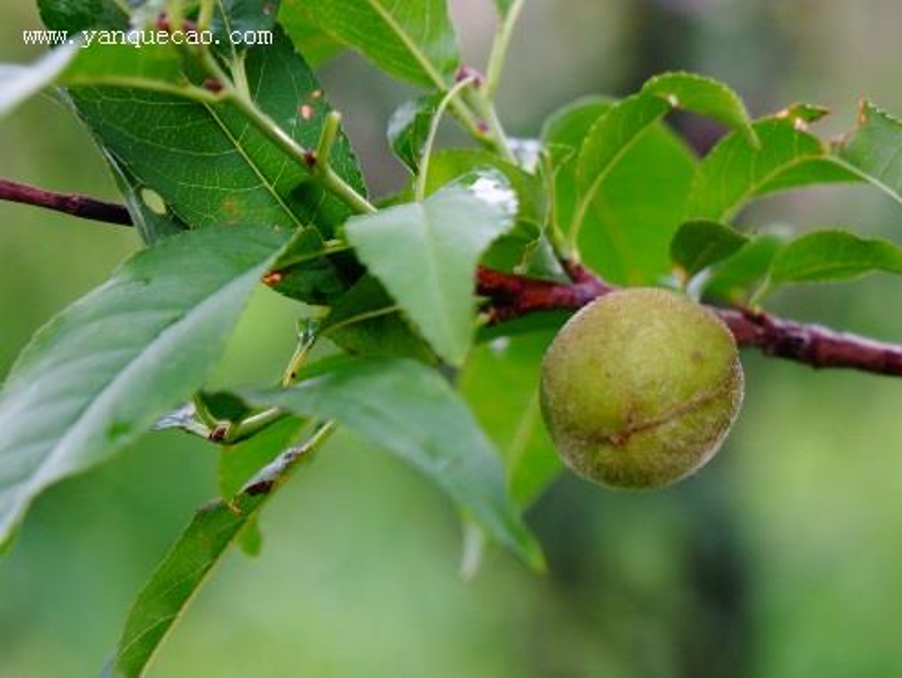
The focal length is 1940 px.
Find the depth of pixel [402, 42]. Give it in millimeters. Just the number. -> 436
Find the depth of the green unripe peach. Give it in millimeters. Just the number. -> 395
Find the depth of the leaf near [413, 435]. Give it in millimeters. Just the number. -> 313
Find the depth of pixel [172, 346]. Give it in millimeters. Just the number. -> 332
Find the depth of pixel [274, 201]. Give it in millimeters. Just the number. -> 397
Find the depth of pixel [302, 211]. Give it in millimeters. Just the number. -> 395
